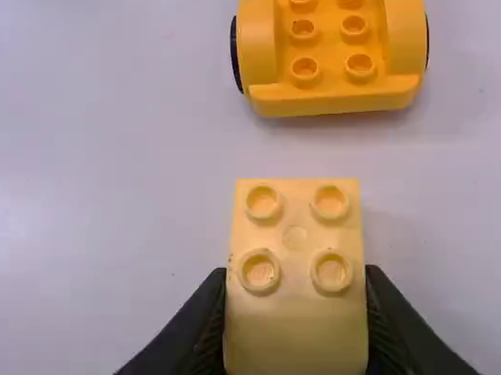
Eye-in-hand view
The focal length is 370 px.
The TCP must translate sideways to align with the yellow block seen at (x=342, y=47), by 13 mm right.
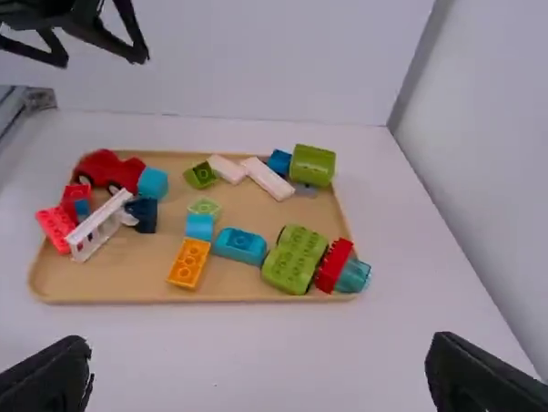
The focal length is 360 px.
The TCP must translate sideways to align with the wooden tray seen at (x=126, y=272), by 153 mm left.
